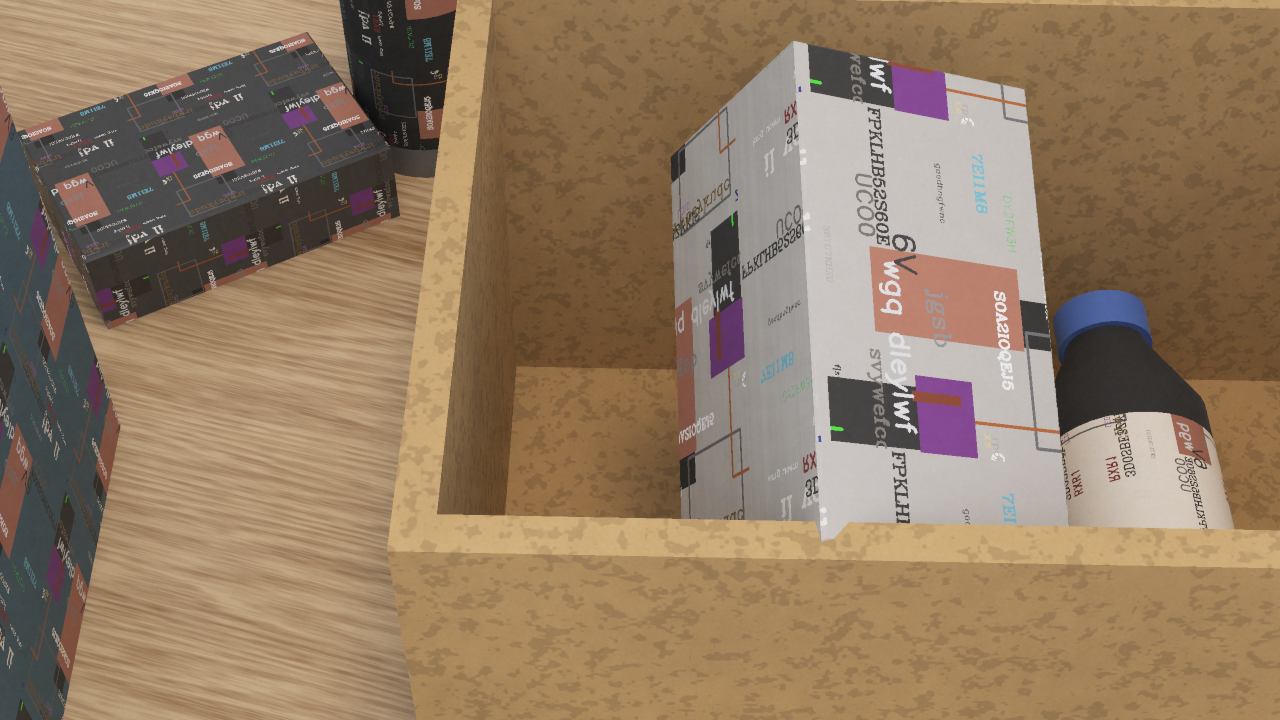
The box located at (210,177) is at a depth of 63.1 centimetres.
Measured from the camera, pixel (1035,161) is 54.0 centimetres away.
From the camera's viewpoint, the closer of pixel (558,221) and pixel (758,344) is pixel (758,344).
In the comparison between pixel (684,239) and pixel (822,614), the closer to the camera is pixel (822,614).
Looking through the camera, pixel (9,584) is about 48.3 centimetres away.
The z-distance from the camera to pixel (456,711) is 42.4 centimetres.
